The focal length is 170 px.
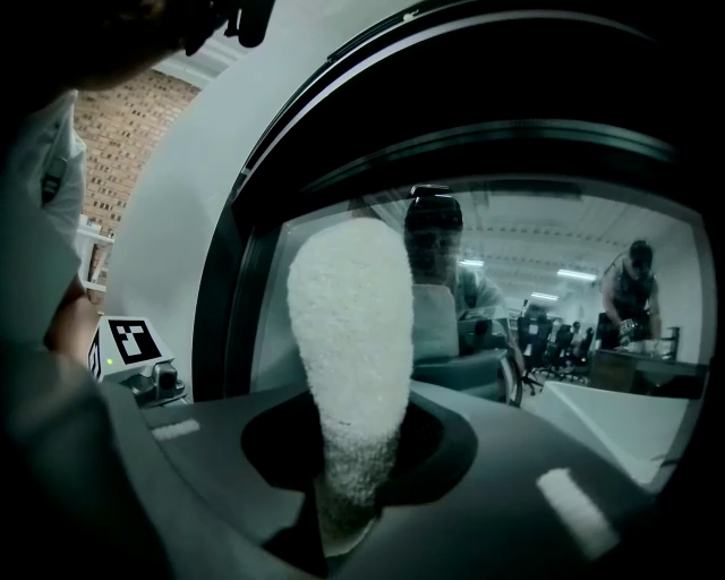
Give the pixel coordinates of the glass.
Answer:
(544, 296)

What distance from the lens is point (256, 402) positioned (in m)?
0.057

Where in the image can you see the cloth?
[352,364]
